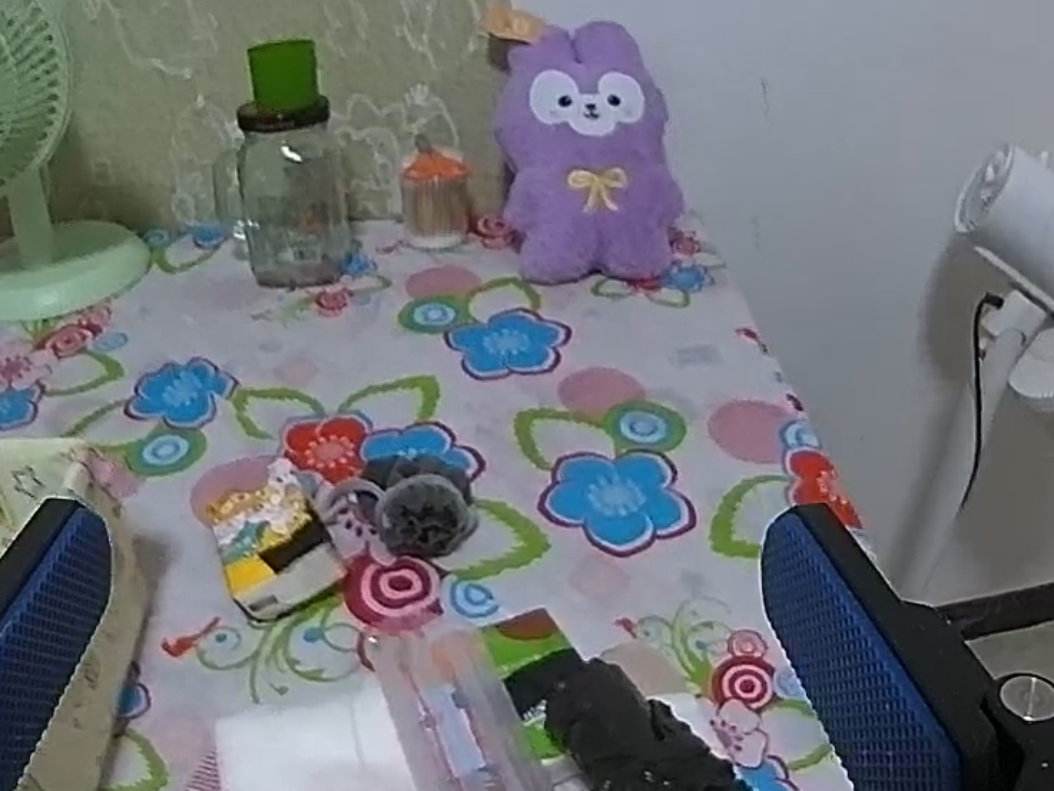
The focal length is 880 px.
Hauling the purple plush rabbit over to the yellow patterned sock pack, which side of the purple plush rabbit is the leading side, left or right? Left
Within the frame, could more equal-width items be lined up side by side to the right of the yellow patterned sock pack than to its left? Yes
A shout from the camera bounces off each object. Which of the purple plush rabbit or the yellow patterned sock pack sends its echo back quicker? The yellow patterned sock pack
